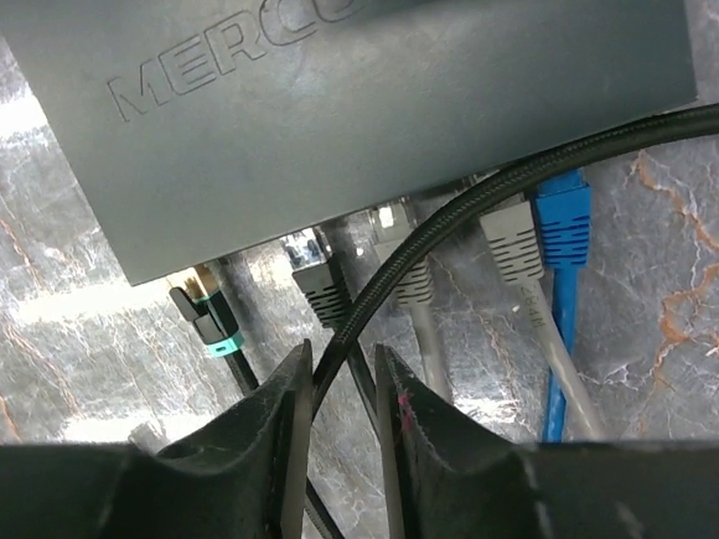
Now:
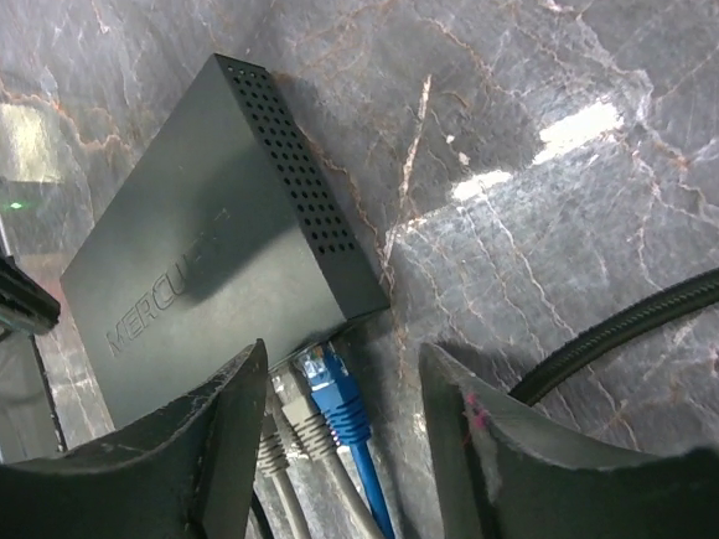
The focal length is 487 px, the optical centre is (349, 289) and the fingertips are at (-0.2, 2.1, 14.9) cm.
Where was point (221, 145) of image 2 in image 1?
out of view
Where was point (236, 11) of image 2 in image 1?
out of view
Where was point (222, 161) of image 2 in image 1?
out of view
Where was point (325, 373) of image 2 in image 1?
[572, 174]
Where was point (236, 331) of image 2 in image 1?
[471, 95]
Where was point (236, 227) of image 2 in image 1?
out of view
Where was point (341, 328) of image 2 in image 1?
[629, 125]
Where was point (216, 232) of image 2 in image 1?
out of view
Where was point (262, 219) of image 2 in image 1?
out of view
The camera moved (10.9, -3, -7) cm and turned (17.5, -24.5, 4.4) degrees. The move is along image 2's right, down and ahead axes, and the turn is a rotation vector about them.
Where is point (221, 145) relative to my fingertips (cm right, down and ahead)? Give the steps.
Match in image 1: out of view, so can't triangulate
Depth by eye: about 16.1 cm
Right of the camera = (x - centre x) * depth / focal length = (221 - 349) * 16.1 / 487 = -4.2 cm
Down from the camera = (y - centre y) * depth / focal length = (145 - 289) * 16.1 / 487 = -4.8 cm
Offset = (right, down, depth) - fingertips = (-4.2, -4.8, 16.1) - (-0.2, 2.1, 14.9) = (-4.0, -6.9, 1.2) cm
Is that point where the fingertips would close? no
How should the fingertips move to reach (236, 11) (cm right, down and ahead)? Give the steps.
Match in image 1: out of view, so can't triangulate
Depth by eye: about 18.4 cm
Right of the camera: about -4.4 cm
Down from the camera: about -10.7 cm
Offset = (right, down, depth) - fingertips = (-4.4, -10.7, 18.4) - (-0.2, 2.1, 14.9) = (-4.2, -12.8, 3.5) cm
Is that point where the fingertips would close? no
